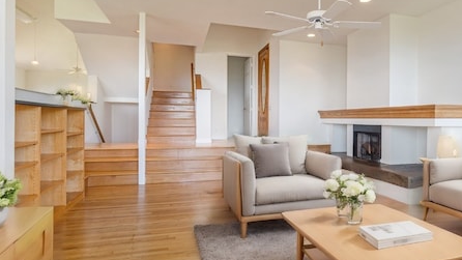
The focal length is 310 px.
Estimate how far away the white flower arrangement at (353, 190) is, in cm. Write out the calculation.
Edge pixels: (324, 185), (376, 196)
Real span ≈ 34.6 cm
Apparent span = √((376 - 324)² + (196 - 185)²) = 53 px
Distance = focal length · real span / apparent span = 310 · 34.6 / 53 = 202.4 cm
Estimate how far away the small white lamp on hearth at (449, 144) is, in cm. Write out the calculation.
Edge pixels: (447, 134), (447, 157)
Real span ≈ 29.0 cm
Apparent span = 157 - 134 = 23 px
Distance = focal length · real span / apparent span = 310 · 29.0 / 23 = 390.9 cm
